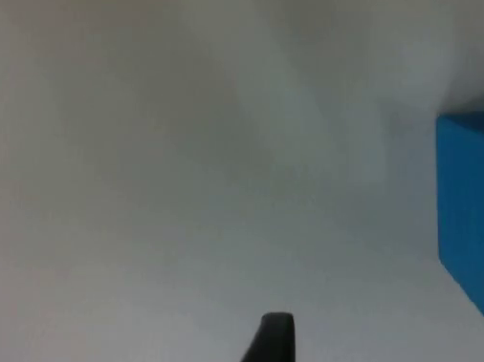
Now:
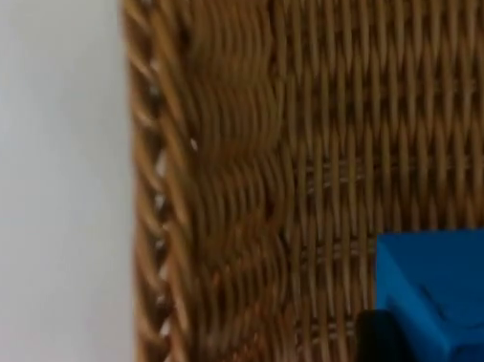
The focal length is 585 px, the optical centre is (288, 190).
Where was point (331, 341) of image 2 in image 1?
on the gripper
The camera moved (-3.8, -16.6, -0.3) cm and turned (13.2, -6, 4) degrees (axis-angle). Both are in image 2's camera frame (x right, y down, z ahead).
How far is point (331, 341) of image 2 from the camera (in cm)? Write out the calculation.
Match in image 1: it moves with the camera, so can't triangulate
Depth: about 9.9 cm
